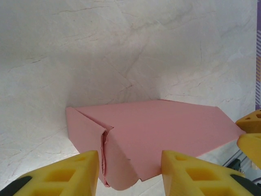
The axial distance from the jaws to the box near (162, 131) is 3.7 cm.
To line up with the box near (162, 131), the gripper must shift right.
